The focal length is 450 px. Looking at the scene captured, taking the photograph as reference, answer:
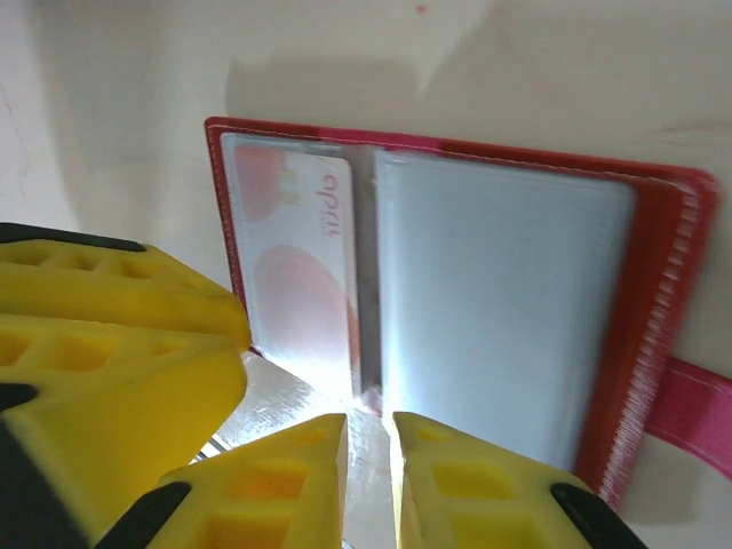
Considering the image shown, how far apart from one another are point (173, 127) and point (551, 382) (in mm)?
179

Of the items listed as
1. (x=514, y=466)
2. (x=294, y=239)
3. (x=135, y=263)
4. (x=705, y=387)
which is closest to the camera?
(x=514, y=466)

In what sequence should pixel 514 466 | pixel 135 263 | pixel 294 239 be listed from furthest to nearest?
pixel 294 239
pixel 135 263
pixel 514 466

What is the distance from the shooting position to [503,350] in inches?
4.41

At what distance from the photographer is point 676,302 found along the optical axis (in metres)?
0.087

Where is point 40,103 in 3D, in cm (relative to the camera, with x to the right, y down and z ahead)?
(-21.4, -11.3, 29.5)

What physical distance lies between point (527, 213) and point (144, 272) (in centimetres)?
9.6

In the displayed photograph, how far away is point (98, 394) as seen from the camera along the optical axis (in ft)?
0.240

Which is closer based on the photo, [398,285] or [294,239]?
[398,285]

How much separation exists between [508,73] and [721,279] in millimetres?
59

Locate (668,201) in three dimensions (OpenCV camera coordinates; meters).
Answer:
(0.056, -0.013, 0.082)

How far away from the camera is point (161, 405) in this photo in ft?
0.273

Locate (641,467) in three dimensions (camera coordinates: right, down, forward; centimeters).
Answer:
(6.7, 4.7, 10.8)

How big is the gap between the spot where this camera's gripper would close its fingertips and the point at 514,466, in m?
0.034

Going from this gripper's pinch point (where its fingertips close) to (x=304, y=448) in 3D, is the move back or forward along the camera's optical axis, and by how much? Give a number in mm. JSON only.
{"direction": "back", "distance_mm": 20}

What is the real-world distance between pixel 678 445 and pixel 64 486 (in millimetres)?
122

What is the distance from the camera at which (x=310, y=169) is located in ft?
0.453

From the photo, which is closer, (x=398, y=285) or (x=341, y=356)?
(x=398, y=285)

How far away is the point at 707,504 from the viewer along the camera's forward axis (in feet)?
0.333

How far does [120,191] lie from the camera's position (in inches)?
10.12

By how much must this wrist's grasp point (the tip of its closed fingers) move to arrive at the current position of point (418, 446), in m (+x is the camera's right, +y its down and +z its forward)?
(0.008, -0.005, -0.020)

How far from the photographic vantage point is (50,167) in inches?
12.92

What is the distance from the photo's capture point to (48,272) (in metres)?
0.102

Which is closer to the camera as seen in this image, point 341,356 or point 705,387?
point 705,387

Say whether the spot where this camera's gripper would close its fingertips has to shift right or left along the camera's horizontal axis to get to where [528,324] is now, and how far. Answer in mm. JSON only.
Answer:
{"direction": "right", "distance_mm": 37}

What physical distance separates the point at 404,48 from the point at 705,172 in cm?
7.0

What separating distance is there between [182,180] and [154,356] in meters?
0.139
